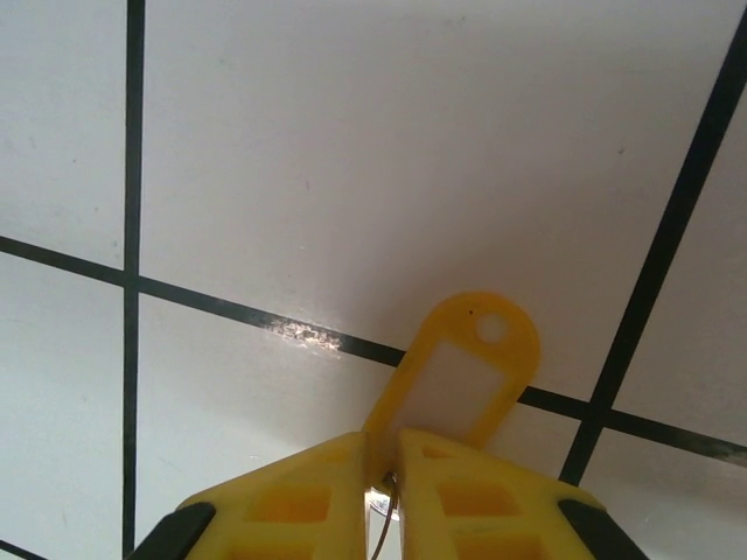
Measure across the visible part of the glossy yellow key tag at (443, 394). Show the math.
Real span ≈ 2.2 cm
Opposite edges: (396, 367), (496, 425)
Span in pixels = √((496 - 396)² + (425 - 367)²) = 116 px
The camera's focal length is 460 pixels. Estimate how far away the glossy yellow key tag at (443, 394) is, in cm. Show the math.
Distance = focal length × real span / span in pixels = 460 × 2.2 / 116 = 8.7 cm
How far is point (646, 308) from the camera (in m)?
0.077
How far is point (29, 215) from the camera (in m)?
0.103
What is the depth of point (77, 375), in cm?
11.4
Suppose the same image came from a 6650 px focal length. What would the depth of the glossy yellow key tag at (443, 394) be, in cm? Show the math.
Distance = focal length × real span / span in pixels = 6650 × 2.2 / 116 = 126.1 cm
